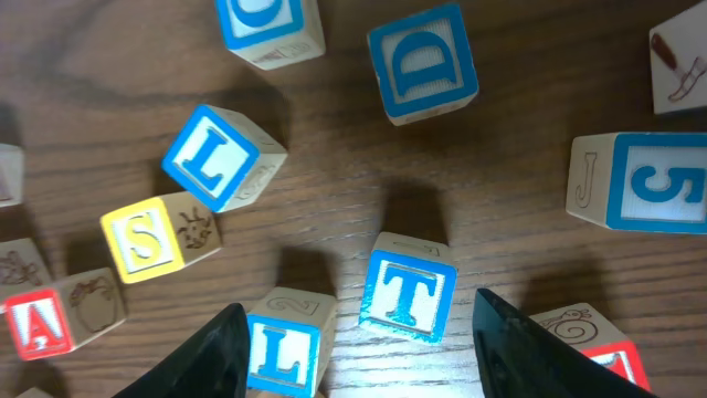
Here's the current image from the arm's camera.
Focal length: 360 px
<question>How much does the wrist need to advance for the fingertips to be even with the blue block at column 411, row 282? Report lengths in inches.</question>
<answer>1.1</answer>
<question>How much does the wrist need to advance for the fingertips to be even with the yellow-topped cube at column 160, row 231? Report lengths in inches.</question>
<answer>1.9</answer>
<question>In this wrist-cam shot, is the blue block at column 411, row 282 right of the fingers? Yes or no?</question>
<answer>Yes</answer>
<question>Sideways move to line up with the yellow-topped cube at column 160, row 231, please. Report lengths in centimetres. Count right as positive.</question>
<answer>-7.4</answer>
